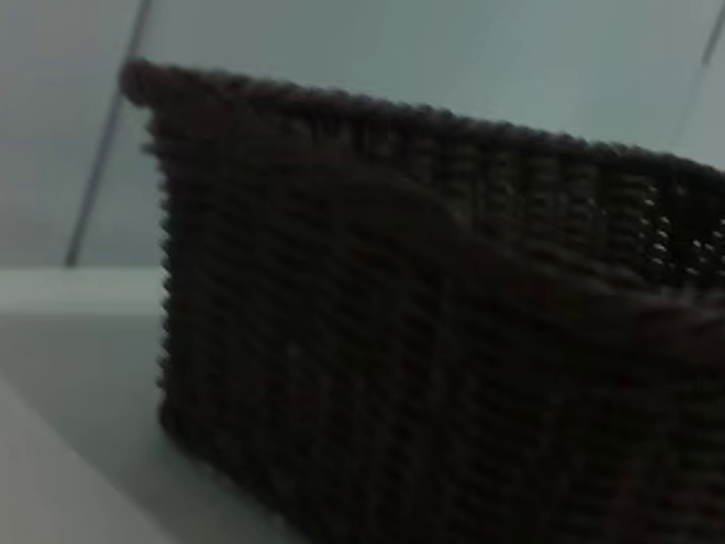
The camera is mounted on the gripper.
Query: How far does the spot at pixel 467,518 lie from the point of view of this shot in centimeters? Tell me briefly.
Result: The depth of the spot at pixel 467,518 is 35.3 centimetres.
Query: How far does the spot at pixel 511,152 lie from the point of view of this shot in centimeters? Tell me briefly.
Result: The depth of the spot at pixel 511,152 is 53.8 centimetres.
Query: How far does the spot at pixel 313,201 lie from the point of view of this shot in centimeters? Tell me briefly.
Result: The depth of the spot at pixel 313,201 is 36.5 centimetres.
